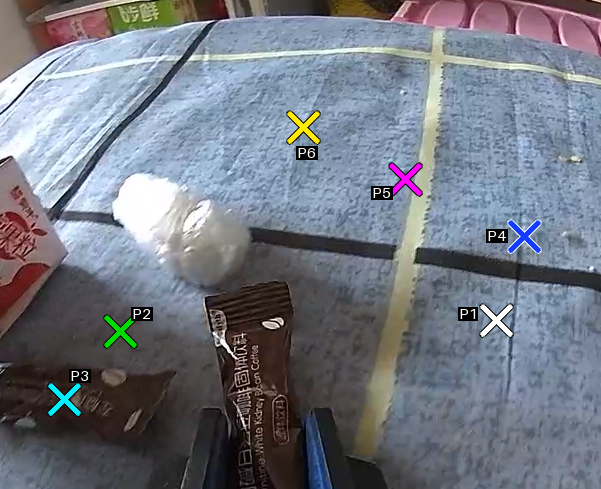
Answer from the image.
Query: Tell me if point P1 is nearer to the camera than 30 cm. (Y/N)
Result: Y
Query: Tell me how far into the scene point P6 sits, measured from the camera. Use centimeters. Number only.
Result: 22.5
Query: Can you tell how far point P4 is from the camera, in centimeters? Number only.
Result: 15.8
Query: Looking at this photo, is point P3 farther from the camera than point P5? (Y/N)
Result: N
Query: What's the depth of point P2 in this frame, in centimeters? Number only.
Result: 15.5
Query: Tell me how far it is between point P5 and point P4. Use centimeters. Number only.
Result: 5.4
